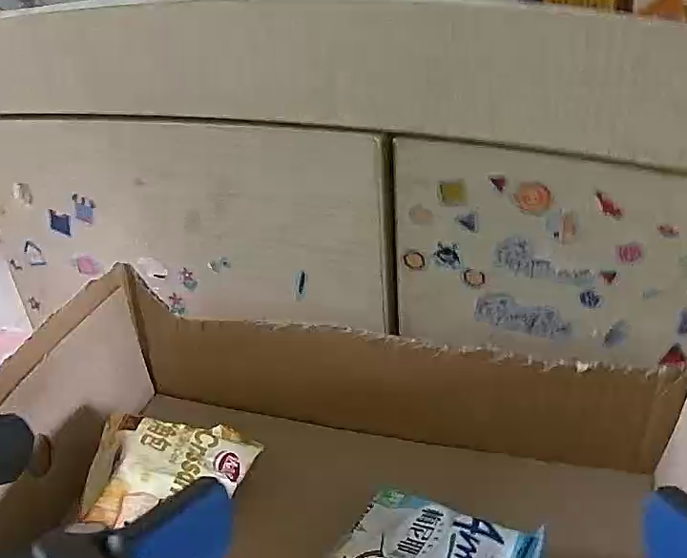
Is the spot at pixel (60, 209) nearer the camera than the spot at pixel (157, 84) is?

nope

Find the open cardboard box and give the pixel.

(422, 372)

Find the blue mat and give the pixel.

I can't answer that: there isn't a blue mat in the photo.

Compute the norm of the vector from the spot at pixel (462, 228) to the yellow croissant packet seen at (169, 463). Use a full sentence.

The distance separating the spot at pixel (462, 228) and the yellow croissant packet seen at (169, 463) is roughly 0.157 meters.

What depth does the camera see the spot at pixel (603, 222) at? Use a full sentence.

The camera sees the spot at pixel (603, 222) at a depth of 0.276 meters.

